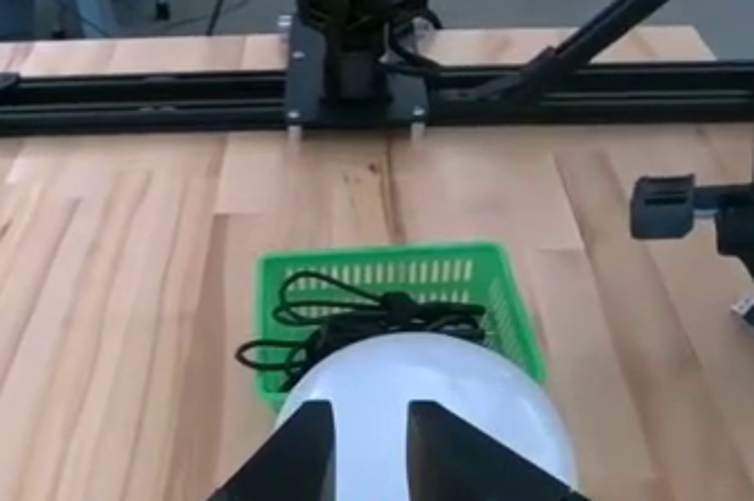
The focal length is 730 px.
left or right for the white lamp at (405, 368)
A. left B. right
B. right
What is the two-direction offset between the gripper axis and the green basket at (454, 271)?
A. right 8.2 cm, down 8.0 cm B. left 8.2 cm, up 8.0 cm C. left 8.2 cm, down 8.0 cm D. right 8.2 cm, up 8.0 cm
A. right 8.2 cm, down 8.0 cm
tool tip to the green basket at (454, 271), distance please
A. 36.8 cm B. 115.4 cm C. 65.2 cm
A. 36.8 cm
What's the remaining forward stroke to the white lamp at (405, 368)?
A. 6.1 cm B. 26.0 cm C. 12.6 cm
C. 12.6 cm
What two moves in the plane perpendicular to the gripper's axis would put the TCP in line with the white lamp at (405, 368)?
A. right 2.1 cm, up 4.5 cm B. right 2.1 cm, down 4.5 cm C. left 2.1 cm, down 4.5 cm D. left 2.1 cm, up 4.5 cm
B. right 2.1 cm, down 4.5 cm
